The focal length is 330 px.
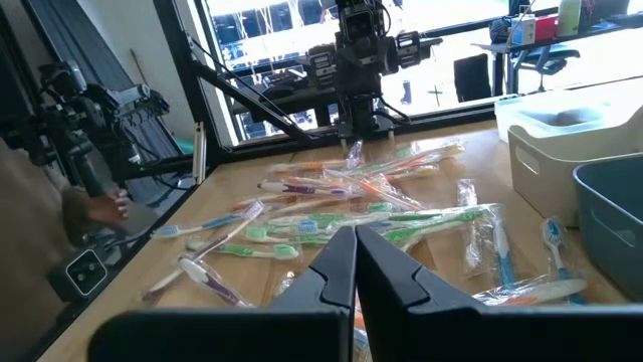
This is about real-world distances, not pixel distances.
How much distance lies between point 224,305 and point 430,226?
235 mm

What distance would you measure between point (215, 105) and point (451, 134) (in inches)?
21.03

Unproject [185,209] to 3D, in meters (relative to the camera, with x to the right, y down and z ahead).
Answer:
(-0.256, 0.051, 0.582)

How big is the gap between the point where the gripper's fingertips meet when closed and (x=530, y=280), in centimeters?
26.0

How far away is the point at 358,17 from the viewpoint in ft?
1.783

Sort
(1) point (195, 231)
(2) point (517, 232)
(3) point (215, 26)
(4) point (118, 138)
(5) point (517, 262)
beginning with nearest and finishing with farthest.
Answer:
(5) point (517, 262) → (2) point (517, 232) → (1) point (195, 231) → (4) point (118, 138) → (3) point (215, 26)

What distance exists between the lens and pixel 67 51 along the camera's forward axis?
2.339 metres

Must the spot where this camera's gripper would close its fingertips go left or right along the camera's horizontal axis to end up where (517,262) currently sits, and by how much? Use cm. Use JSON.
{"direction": "right", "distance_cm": 17.3}

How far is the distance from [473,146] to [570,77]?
3595mm

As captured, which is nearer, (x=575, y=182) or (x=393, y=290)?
(x=393, y=290)

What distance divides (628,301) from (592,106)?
1.305 feet

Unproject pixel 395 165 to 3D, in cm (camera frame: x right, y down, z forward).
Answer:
(11.6, -2.7, 56.2)

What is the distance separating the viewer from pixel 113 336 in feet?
0.111

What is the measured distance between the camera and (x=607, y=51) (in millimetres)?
3169

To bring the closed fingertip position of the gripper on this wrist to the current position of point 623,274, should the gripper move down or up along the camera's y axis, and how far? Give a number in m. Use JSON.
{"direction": "down", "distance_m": 0.056}

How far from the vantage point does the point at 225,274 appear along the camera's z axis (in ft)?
1.266

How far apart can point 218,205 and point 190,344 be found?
0.562 meters

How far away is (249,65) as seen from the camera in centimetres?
351.2

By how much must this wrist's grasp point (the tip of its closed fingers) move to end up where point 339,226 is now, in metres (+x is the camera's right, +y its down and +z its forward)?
(0.003, 0.040, 0.309)

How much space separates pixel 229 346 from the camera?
0.034 metres

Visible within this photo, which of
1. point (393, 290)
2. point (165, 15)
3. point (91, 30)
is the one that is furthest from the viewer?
point (91, 30)

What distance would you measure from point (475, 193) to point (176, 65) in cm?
64.3

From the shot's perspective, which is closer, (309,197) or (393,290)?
(393,290)

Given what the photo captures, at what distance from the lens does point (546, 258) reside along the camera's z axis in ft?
1.017

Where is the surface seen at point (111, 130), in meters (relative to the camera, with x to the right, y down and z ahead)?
(-0.519, -0.122, 0.772)

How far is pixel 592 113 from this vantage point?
516mm

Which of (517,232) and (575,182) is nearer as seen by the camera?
(575,182)
